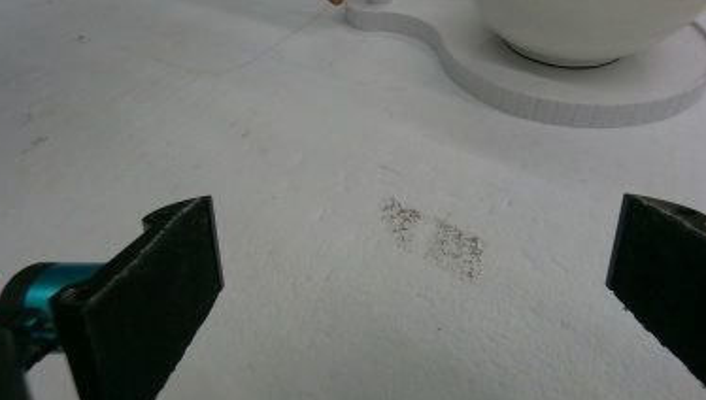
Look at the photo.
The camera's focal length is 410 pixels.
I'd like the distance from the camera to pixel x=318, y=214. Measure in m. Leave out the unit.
0.19
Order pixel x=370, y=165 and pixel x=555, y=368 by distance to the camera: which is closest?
pixel x=555, y=368
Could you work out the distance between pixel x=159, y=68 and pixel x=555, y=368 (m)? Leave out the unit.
0.31
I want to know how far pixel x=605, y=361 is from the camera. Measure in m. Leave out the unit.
0.14
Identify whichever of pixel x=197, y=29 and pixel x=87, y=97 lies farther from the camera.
pixel x=197, y=29
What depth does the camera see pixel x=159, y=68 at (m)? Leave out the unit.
0.30
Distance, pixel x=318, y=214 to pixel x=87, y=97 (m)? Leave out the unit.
0.20
